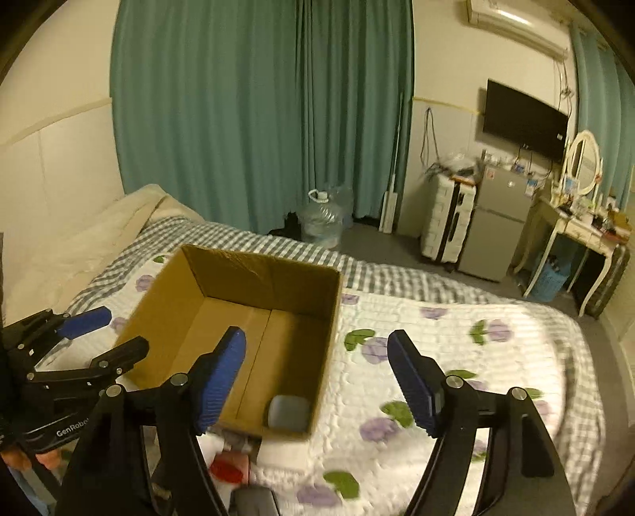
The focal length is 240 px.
distance camera the point at (403, 283)
Tell me briefly. Answer: 402 mm or so.
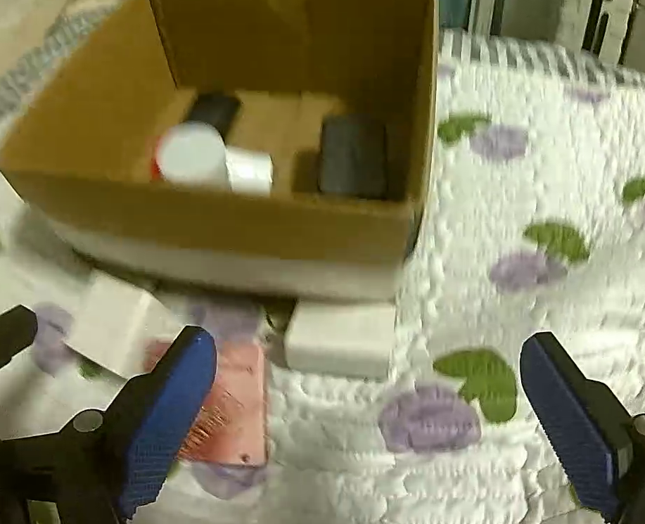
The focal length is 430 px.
distance camera the point at (483, 235)
Tell me briefly. Answer: 256 mm or so.
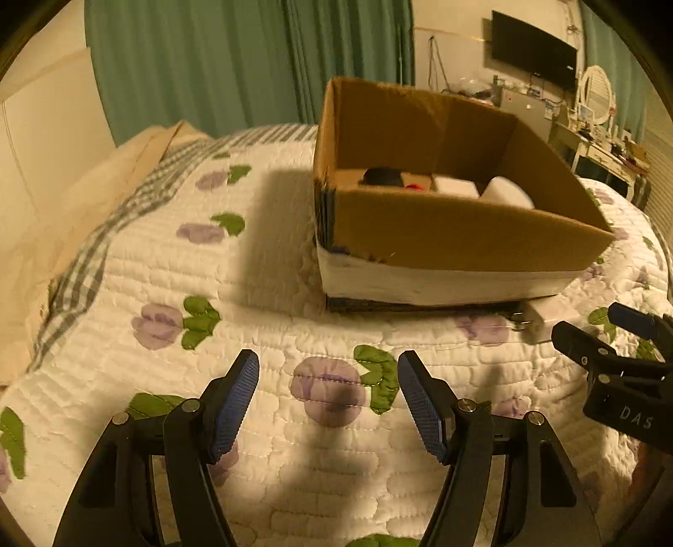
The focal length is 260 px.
distance camera the point at (369, 147)
Tell me briefly. Answer: 248 mm or so.
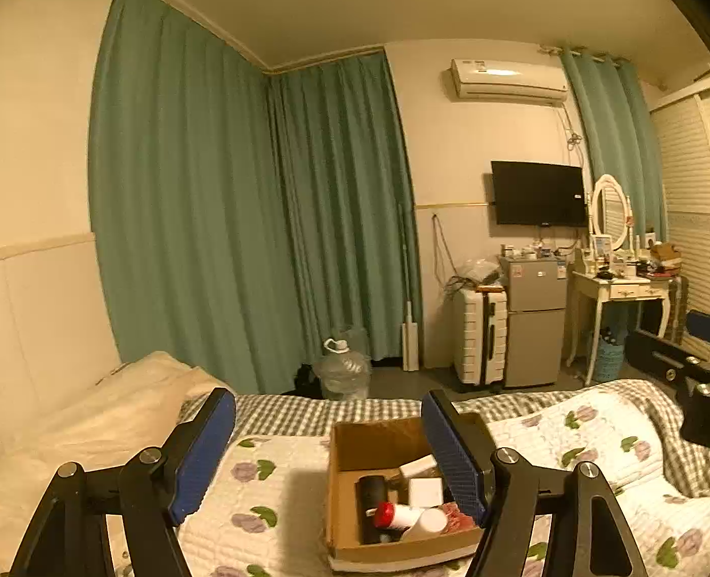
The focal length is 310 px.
distance camera the point at (527, 321)
Tell me briefly. Answer: 1654 mm or so.
